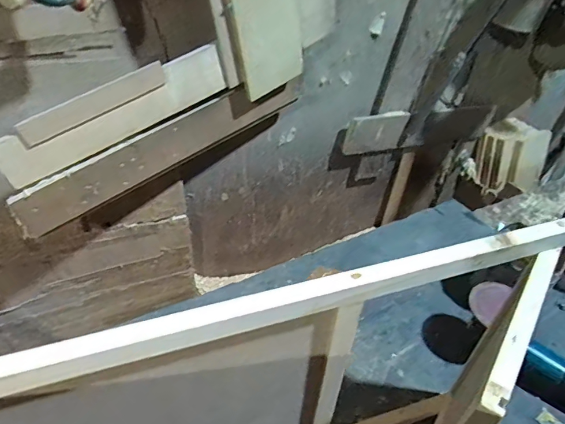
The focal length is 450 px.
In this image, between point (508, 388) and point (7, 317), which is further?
point (7, 317)

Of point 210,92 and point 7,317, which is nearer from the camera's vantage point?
point 210,92

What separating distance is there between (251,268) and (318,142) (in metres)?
0.460

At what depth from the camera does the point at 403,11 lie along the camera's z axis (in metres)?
0.950

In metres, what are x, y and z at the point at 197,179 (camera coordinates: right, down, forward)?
(-0.196, -0.073, 1.020)

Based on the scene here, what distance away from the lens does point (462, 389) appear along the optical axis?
0.708 metres

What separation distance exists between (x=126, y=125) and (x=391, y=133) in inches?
28.80

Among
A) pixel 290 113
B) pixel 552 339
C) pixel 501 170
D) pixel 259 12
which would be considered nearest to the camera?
pixel 259 12

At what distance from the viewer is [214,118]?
0.813m

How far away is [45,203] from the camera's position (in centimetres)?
68.1

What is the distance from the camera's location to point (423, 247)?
1.078 m

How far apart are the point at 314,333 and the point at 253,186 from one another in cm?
70.6

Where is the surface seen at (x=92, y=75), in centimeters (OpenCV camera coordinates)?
(-31.0, -22.2, 72.3)

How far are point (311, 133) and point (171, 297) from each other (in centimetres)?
57.7

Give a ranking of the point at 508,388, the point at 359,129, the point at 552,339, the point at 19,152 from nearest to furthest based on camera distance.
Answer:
1. the point at 508,388
2. the point at 19,152
3. the point at 552,339
4. the point at 359,129

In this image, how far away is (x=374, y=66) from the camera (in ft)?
3.411

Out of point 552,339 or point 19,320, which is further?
point 19,320

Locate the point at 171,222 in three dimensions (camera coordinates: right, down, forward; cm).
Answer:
(-25.1, 2.3, 100.7)

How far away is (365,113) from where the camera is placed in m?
1.107

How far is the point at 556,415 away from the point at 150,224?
845 millimetres

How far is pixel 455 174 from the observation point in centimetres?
149.1

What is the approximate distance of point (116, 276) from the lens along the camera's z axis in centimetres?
107.7

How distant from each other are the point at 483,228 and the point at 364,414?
575 mm
